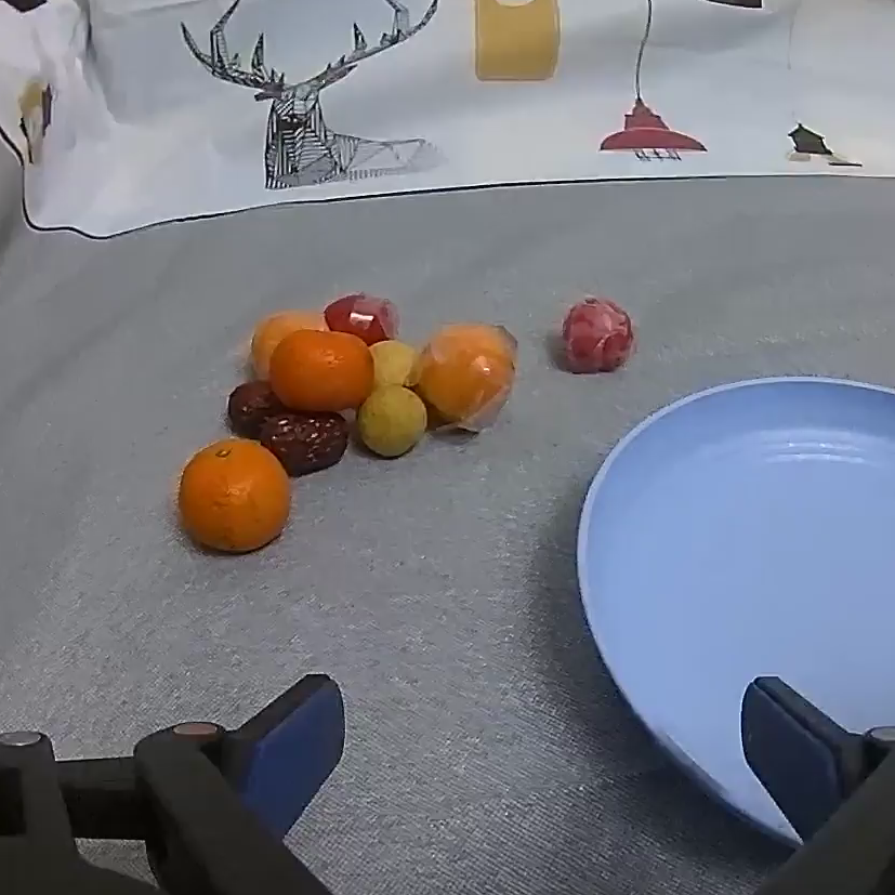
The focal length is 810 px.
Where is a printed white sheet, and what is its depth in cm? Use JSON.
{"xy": [571, 43], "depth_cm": 53.1}
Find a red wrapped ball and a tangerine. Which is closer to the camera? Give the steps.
Red wrapped ball: at (599, 336), depth: about 34.8 cm
Tangerine: at (323, 370), depth: about 29.4 cm
Compare the depths: 29.4 < 34.8
Closer to the camera: tangerine
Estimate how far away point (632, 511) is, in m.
0.275
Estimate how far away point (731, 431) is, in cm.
30.4
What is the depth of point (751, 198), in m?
0.509
